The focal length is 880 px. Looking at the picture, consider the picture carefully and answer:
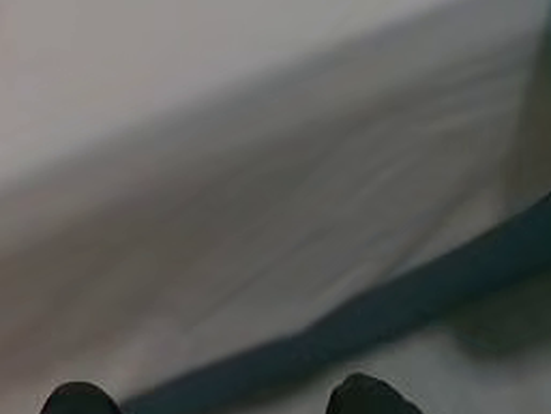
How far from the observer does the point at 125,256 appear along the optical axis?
518 millimetres

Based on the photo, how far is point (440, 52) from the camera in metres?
0.514

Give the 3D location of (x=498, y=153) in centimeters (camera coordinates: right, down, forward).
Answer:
(14.2, -3.3, 59.7)

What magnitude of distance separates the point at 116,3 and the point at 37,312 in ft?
0.616

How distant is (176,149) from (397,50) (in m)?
0.133

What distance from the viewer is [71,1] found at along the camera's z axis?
1.688 feet

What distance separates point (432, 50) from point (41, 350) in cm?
29.6

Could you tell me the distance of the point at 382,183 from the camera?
0.570 m

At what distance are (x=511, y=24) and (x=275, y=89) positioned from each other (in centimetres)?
13.9

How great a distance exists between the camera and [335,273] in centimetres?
61.7

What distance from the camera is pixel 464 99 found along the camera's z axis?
1.787 ft

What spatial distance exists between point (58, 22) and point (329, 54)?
0.511 ft

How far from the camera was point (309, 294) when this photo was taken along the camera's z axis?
24.48 inches

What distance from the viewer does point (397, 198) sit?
587 millimetres

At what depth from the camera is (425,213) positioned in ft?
2.007

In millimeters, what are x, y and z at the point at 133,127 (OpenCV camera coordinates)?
(-76, -42, 468)

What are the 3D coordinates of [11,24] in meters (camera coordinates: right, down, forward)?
(-0.154, -0.106, 0.510)
